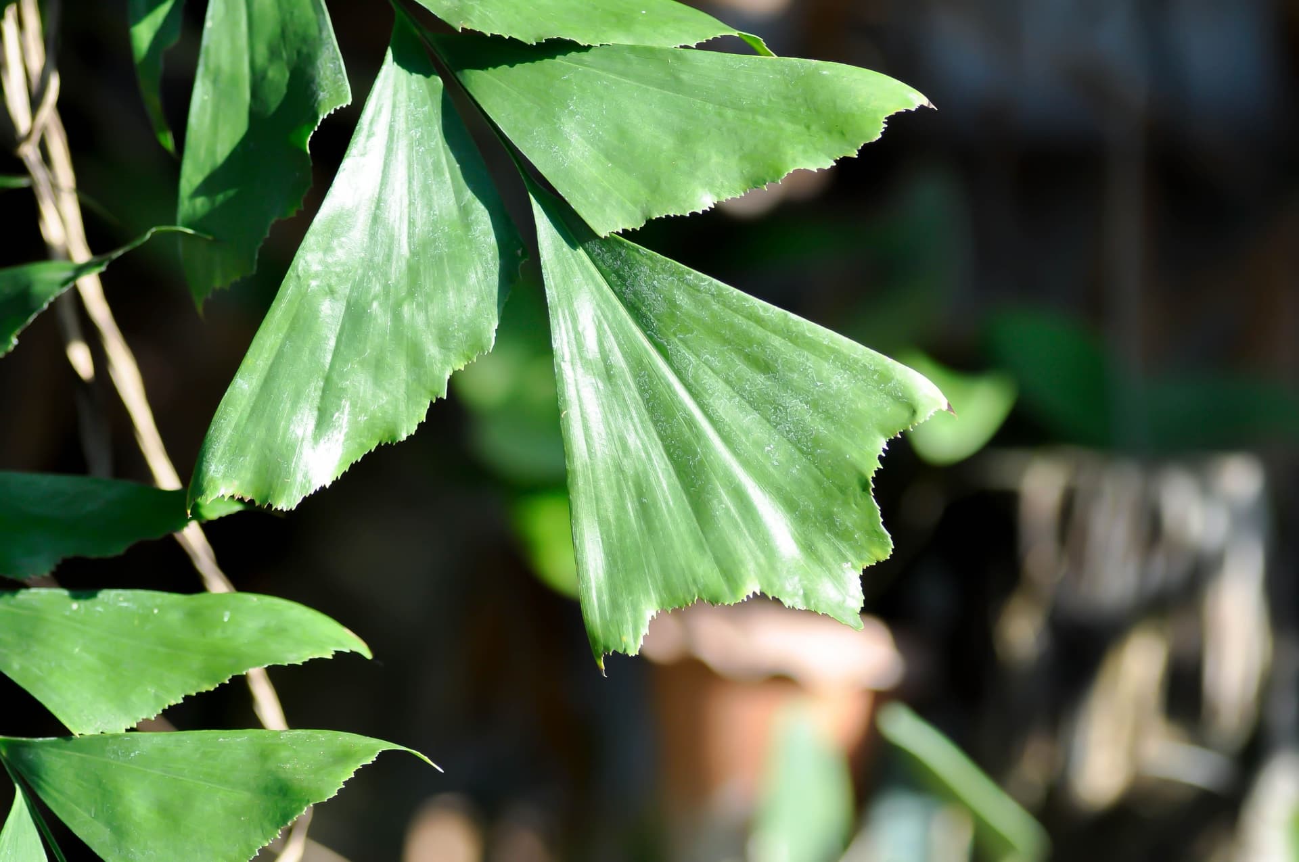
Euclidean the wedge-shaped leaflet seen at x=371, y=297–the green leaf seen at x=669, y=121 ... 11.4 cm
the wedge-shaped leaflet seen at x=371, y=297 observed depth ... 49.1 cm
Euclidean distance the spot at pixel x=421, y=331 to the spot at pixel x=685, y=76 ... 12.3 cm
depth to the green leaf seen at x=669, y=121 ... 50.0 cm
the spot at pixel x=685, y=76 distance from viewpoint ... 50.6 cm
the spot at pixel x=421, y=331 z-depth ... 48.9 cm
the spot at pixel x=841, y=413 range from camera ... 49.1 cm
